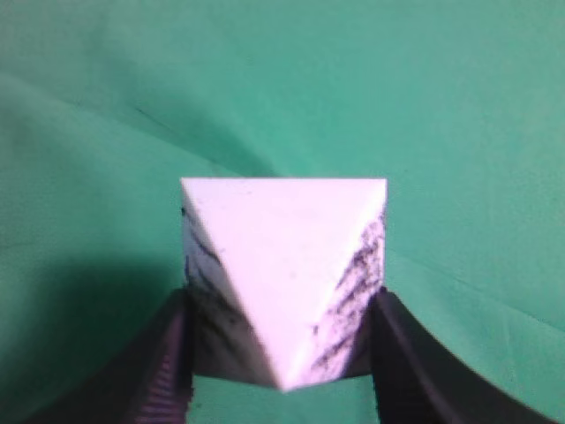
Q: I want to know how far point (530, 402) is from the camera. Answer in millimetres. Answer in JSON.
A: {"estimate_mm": 266}
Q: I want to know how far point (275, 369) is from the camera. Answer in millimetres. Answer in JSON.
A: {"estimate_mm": 91}
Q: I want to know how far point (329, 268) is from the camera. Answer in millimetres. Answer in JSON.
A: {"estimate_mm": 103}
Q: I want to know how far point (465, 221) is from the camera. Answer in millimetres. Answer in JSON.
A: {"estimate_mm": 268}
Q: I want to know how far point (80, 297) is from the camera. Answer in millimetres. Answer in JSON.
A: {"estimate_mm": 234}
